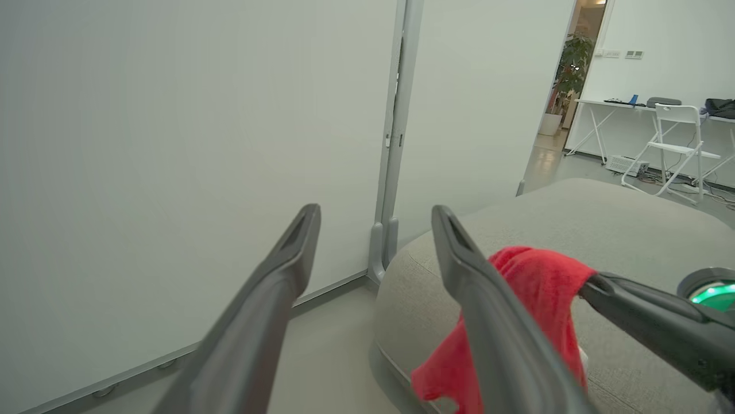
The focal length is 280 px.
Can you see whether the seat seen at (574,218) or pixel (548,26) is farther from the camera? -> pixel (548,26)
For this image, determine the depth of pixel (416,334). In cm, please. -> 48.3 centimeters
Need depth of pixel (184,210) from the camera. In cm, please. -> 48.2 centimeters
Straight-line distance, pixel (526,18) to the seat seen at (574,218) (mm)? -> 756 millimeters
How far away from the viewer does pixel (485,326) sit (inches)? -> 2.6 inches
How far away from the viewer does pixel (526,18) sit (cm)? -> 96.4 centimeters
